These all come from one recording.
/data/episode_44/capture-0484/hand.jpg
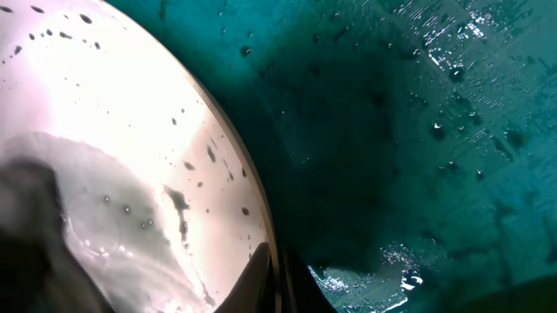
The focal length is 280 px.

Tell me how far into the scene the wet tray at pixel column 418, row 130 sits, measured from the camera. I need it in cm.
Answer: around 7.8 cm
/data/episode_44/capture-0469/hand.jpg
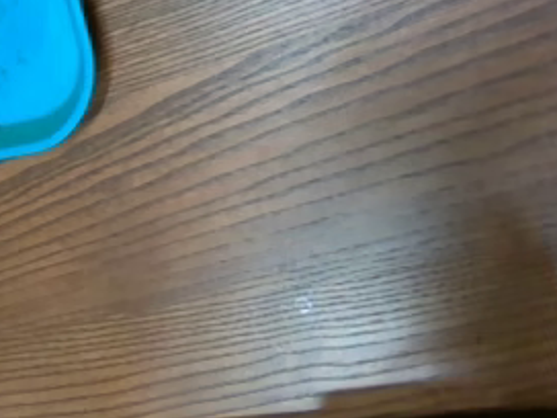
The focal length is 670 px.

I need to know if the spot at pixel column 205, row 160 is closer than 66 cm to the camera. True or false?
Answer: true
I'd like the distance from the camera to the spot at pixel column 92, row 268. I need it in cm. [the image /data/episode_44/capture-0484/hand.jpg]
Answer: around 12.3 cm
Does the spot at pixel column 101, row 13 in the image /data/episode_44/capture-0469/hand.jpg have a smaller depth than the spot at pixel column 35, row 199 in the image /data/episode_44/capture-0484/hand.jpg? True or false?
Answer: false
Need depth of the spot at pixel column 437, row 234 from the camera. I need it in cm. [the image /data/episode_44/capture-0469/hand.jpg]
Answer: around 32.6 cm
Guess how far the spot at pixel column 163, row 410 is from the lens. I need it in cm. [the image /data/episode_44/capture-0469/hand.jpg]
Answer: around 38.7 cm
